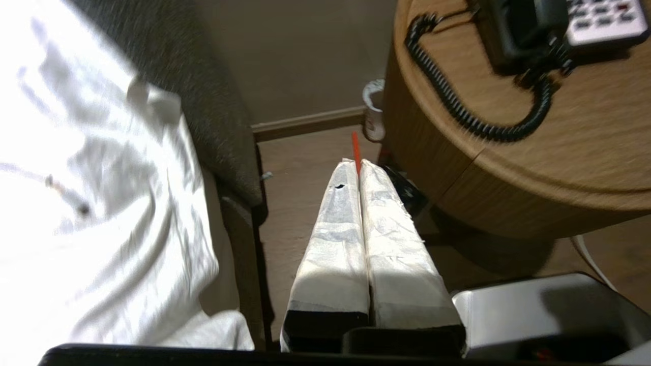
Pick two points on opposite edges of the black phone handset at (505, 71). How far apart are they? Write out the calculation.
Physical size: about 14.9 cm
Opposite edges: (422, 71), (571, 71)
Size in the image = 571 - 422 = 149 px
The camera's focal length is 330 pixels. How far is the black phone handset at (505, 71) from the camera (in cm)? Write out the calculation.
Depth = focal length * physical size / size in the image = 330 * 14.9 / 149 = 33.0 cm
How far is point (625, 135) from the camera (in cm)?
31.8
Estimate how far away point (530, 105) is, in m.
0.336
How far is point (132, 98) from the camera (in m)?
0.297
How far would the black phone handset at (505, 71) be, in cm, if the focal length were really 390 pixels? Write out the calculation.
Depth = focal length * physical size / size in the image = 390 * 14.9 / 149 = 39.0 cm
